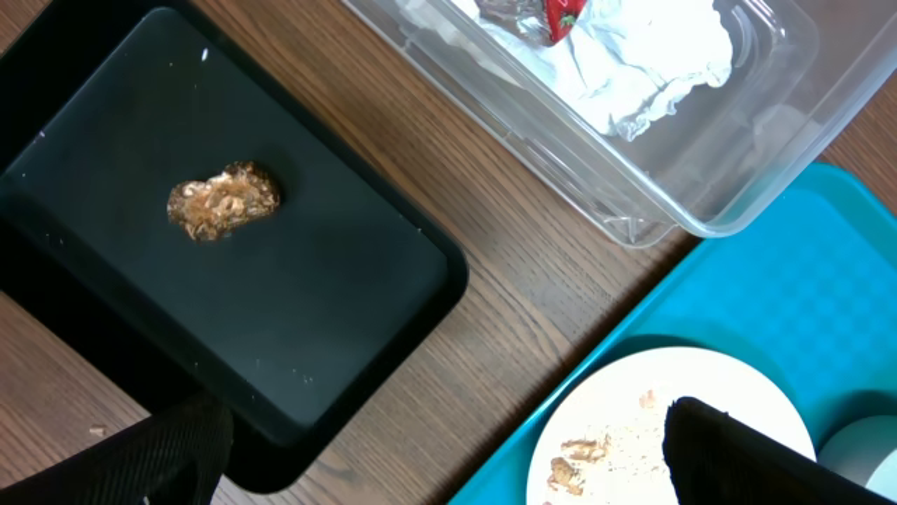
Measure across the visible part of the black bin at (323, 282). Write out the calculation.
Actual size ≈ 19.2 cm
Edges: (77, 349), (298, 103)
Apparent size = sqrt((298 - 77)^2 + (349 - 103)^2) = 331 px
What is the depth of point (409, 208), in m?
0.297
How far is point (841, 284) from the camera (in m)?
0.312
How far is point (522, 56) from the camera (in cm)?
27.6
